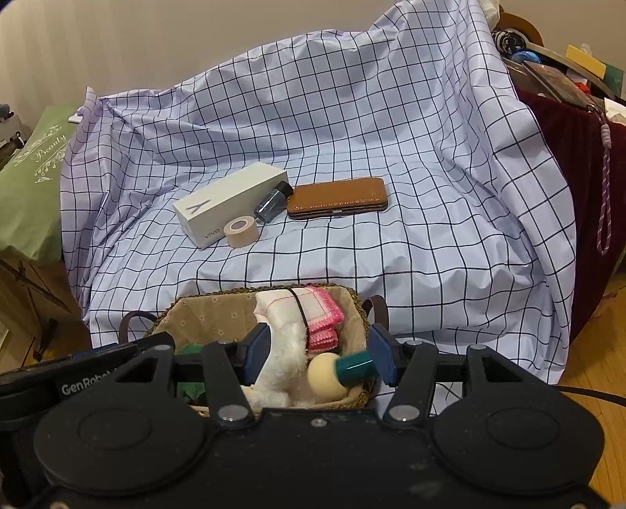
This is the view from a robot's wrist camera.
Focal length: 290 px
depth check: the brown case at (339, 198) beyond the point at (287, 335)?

Yes

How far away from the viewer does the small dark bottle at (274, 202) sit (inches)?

About 17.5 in

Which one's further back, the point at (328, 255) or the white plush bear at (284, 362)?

The point at (328, 255)

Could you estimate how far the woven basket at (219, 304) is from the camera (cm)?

About 35.3 cm

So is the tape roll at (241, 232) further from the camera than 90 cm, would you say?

No

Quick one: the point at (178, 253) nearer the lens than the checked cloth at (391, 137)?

Yes

